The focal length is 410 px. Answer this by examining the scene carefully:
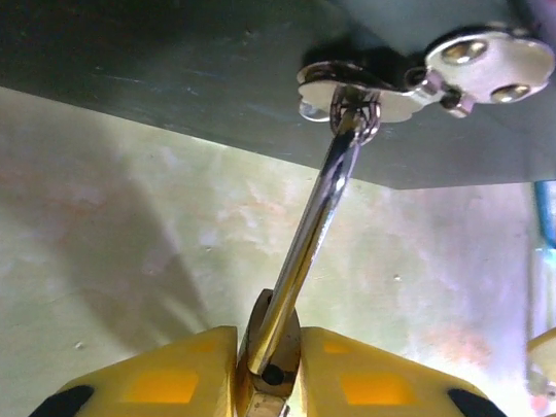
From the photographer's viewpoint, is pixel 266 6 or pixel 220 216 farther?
pixel 220 216

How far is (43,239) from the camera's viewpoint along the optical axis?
3.37 inches

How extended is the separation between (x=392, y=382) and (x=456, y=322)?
0.574 ft

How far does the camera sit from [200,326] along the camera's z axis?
0.11 meters

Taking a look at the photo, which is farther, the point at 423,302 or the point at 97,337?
the point at 423,302

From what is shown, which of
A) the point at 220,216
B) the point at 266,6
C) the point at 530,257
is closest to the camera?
the point at 266,6

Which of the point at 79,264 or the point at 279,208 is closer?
the point at 79,264

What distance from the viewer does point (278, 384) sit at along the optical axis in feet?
0.26

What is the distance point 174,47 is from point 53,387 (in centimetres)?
7.7

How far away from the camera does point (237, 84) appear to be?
6.9 centimetres

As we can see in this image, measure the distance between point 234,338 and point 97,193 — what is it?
1.82 inches

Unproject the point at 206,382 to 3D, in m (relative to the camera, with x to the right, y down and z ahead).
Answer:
(-0.012, 0.028, 0.066)

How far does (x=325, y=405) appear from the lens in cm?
6.2

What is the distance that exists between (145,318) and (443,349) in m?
0.17

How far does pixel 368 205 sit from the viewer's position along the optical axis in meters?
0.17

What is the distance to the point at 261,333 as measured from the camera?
7.8 centimetres

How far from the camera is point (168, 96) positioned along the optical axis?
0.08 meters

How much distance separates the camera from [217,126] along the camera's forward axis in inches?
3.82

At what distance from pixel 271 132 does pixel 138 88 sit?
0.04 m

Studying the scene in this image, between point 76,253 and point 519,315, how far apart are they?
0.31 metres

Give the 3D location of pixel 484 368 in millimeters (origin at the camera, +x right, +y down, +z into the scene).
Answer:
(125, 97, 251)

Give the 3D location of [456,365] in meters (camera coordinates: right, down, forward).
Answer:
(0.097, 0.085, 0.224)

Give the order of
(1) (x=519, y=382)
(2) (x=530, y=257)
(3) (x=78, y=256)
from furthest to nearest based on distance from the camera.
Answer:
(2) (x=530, y=257) → (1) (x=519, y=382) → (3) (x=78, y=256)
